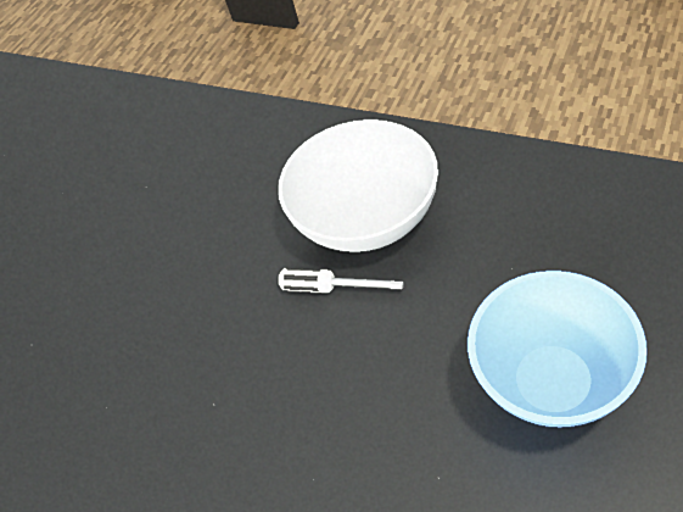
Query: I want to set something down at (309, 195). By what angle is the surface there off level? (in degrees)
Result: 49°
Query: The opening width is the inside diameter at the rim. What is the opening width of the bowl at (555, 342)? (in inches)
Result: 4.3 in
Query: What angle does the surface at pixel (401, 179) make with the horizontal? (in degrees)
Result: 38°
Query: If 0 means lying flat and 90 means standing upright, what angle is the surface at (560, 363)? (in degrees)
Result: 0°
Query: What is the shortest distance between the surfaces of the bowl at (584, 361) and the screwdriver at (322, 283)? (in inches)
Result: 3.7 in
